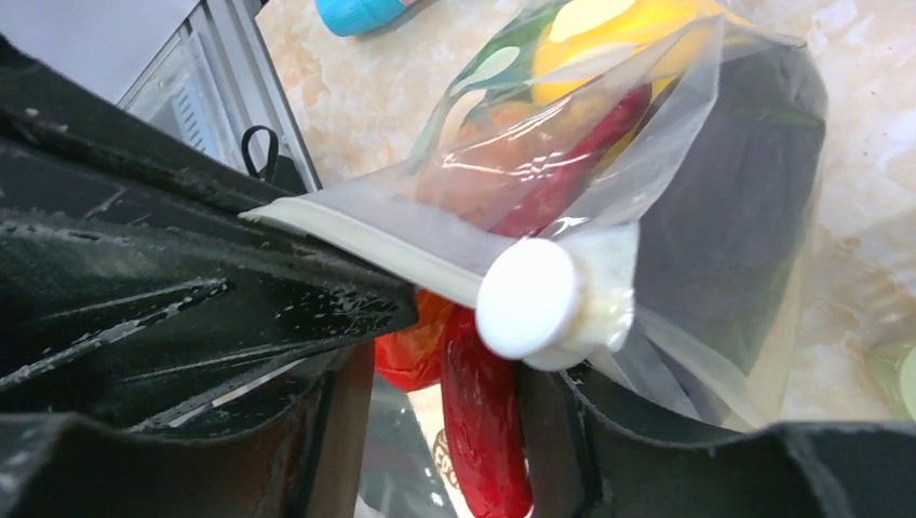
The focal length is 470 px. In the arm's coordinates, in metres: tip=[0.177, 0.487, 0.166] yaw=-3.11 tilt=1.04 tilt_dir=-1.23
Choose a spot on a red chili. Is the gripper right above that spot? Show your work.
Red chili: at (479, 375)
Spot straight below the gripper: (445, 326)
Error right in the picture ≈ 0.015 m
Error up in the picture ≈ -0.013 m
Picture right, in the arm's axes = (cos(yaw), sin(yaw)) = (cos(-3.11), sin(-3.11)) = (-1.000, -0.032)
Picture up, in the arm's axes = (-sin(yaw), cos(yaw)) = (0.032, -1.000)
Move = error right × picture right + error up × picture up = 0.015 × (-1.000, -0.032) + (-0.013) × (0.032, -1.000) = (-0.015, 0.013) m
Target = tip + move = (0.177, 0.487) + (-0.015, 0.013) = (0.162, 0.500) m
Distance to move = √((-0.015)² + 0.013²) = 0.01985 m
Lined up (within 0.02 m)? 0.01985 < 0.02, so yes
